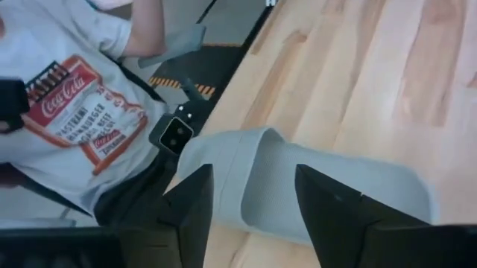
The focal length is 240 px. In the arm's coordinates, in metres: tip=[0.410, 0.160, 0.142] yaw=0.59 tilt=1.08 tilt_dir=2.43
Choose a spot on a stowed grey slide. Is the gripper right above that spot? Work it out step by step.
Stowed grey slide: at (250, 155)
Spot straight below the gripper: (322, 244)
Offset right in the image ≈ -0.035 m
Offset up in the image ≈ 0.062 m
Image right, in the arm's axes = (cos(yaw), sin(yaw)) = (cos(0.59), sin(0.59)) = (0.831, 0.556)
Image up, in the arm's axes = (-sin(yaw), cos(yaw)) = (-0.556, 0.831)
Move = offset right × image right + offset up × image up = -0.035 × (0.831, 0.556) + 0.062 × (-0.556, 0.831) = (-0.064, 0.032) m
Goal = tip + move = (0.410, 0.160) + (-0.064, 0.032) = (0.346, 0.192) m
Distance to move = √((-0.064)² + 0.032²) = 0.072 m
Lined up (within 0.02 m)? 0.072 ≥ 0.02, so no
